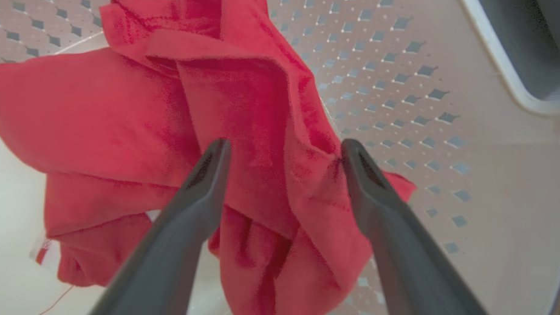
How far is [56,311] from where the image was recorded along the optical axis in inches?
7.15

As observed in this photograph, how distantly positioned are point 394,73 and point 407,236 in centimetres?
10.0

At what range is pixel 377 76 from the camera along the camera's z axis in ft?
0.492

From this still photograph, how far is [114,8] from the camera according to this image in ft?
0.485

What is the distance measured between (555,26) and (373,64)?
7.5cm

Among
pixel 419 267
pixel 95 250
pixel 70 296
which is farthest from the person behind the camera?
pixel 70 296

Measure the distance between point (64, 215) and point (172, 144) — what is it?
67 mm

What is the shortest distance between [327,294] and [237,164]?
62 mm

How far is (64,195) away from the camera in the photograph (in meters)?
0.150

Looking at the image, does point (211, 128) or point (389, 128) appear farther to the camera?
point (389, 128)

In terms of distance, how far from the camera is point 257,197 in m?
0.123

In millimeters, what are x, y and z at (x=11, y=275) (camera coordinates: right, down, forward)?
(-153, 67, 178)

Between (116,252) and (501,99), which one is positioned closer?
(501,99)

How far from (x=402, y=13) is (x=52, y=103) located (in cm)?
16.6

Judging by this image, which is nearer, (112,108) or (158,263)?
(158,263)

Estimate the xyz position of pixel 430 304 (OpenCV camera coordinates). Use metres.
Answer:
(0.027, 0.027, 0.055)

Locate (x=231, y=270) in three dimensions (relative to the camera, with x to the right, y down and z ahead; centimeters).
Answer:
(-1.9, 4.6, 12.7)

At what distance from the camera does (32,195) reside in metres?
0.181

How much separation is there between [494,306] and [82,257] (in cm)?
19.1

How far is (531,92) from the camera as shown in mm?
100

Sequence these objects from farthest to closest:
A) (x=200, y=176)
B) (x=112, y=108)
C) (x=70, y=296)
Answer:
(x=70, y=296)
(x=112, y=108)
(x=200, y=176)

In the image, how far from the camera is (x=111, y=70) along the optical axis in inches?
5.68

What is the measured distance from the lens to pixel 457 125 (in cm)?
12.8
